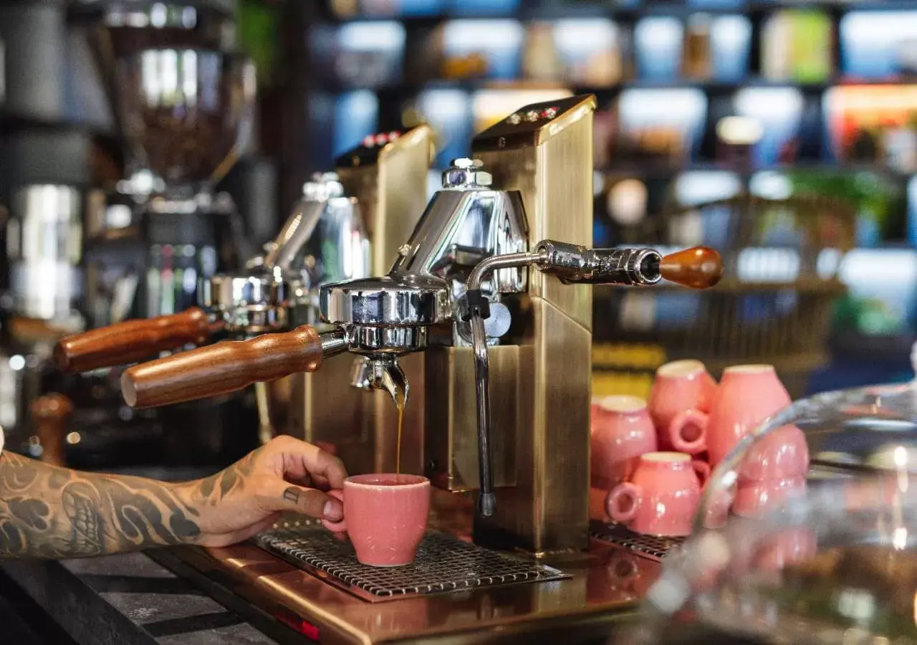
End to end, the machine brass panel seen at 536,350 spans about 0.35 meters.
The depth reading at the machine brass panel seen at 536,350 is 1.52 meters.
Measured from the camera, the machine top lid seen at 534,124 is 1.54 meters away.
